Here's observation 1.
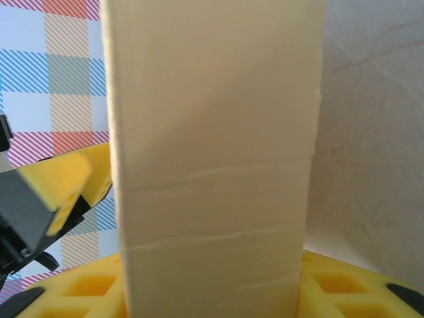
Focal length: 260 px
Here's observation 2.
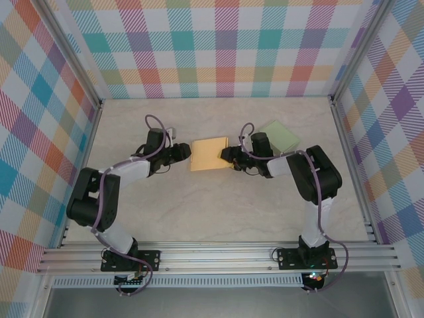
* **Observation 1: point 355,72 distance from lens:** 9.4 centimeters.
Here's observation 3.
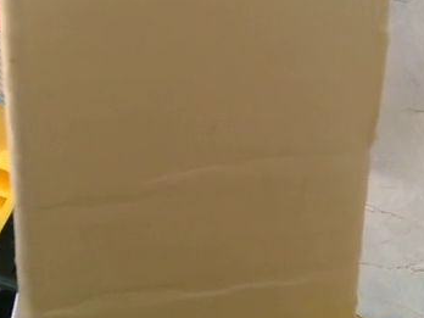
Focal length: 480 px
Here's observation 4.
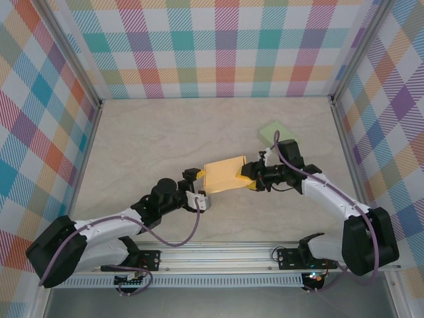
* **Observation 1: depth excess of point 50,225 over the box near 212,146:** 11.1 centimeters.
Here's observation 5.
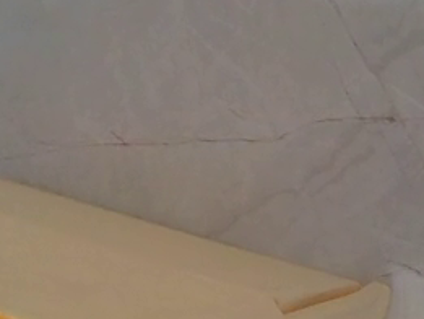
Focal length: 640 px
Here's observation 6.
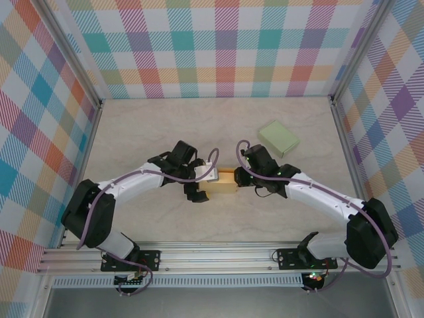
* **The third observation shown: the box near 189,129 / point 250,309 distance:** 2.5 centimeters.
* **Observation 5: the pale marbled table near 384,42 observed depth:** 20.8 centimeters.
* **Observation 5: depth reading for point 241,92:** 22.4 centimeters.
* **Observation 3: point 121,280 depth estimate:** 6.0 centimeters.
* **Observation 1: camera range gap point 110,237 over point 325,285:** 63.0 centimeters.
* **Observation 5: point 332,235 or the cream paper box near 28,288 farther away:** Point 332,235.
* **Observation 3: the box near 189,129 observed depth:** 5.8 centimeters.
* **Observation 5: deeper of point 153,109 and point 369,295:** Point 153,109.
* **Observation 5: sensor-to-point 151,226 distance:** 22.3 centimeters.
